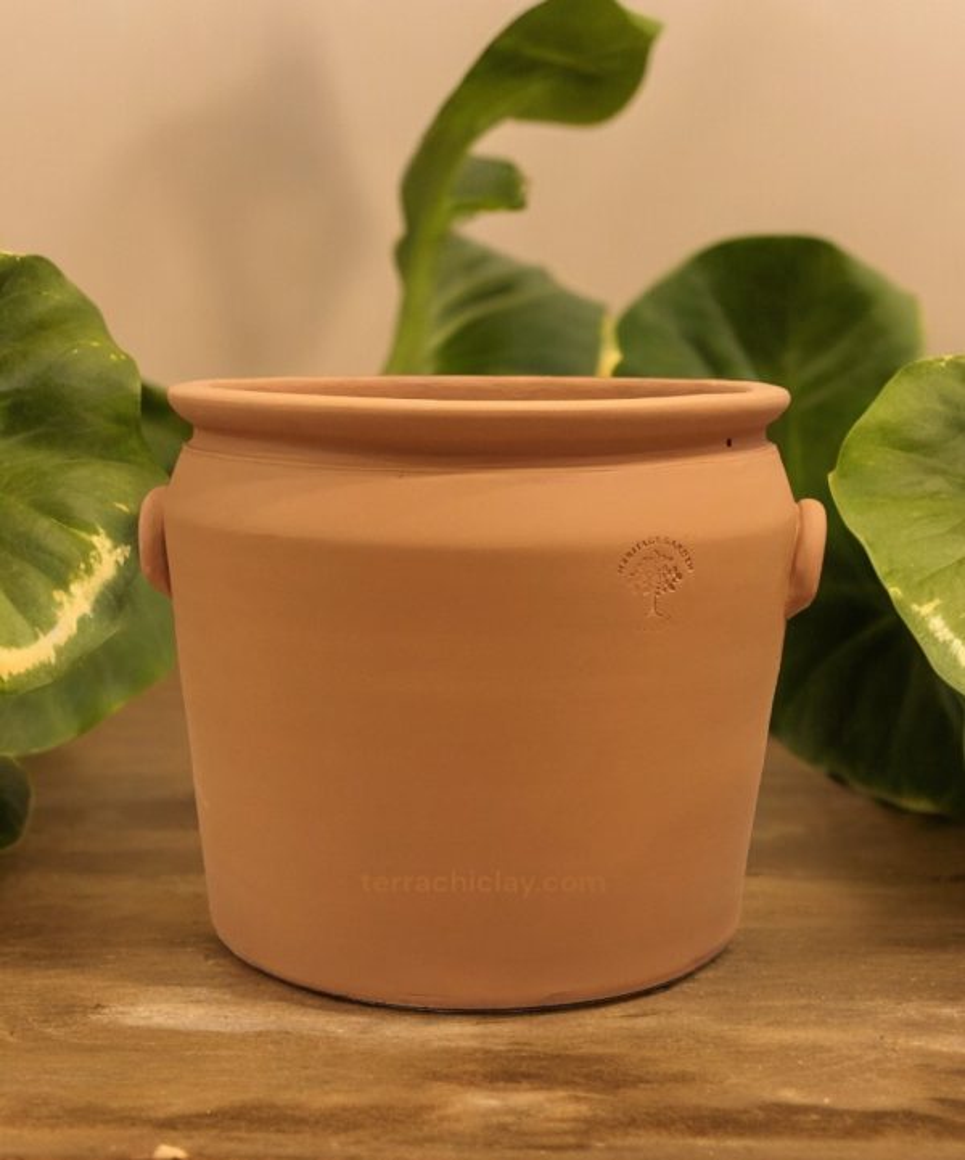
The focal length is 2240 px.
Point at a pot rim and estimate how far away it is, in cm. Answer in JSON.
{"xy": [483, 414], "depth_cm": 80.5}
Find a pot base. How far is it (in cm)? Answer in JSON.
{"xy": [488, 1004], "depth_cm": 85.6}
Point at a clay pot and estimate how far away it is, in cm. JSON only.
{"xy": [480, 671], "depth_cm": 82.0}
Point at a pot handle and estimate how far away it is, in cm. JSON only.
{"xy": [806, 555], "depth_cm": 89.7}
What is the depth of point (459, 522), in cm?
81.1
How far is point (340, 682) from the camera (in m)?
0.83
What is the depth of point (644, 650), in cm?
83.5
